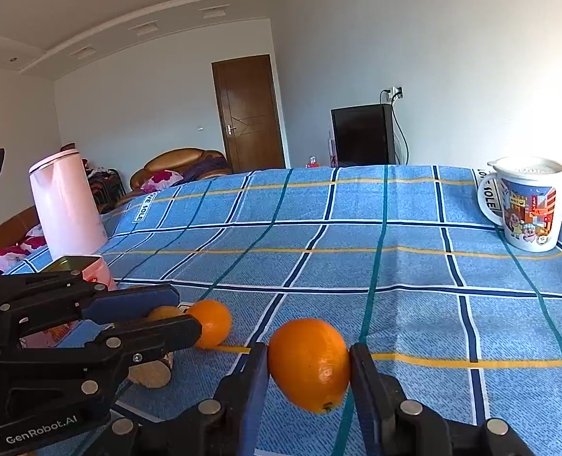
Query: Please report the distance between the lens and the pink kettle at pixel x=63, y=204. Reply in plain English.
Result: Its depth is about 17.8 inches.
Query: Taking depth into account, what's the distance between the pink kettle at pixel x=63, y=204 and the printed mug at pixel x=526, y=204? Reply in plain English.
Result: Somewhere around 27.9 inches.
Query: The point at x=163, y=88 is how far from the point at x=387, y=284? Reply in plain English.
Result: roughly 180.4 inches
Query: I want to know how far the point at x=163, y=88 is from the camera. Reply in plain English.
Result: The point at x=163, y=88 sits about 150.0 inches away.
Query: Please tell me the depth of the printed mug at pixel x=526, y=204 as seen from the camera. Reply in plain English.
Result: Roughly 9.1 inches from the viewpoint.
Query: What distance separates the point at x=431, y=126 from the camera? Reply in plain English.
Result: The camera is 52.5 inches from the point at x=431, y=126.
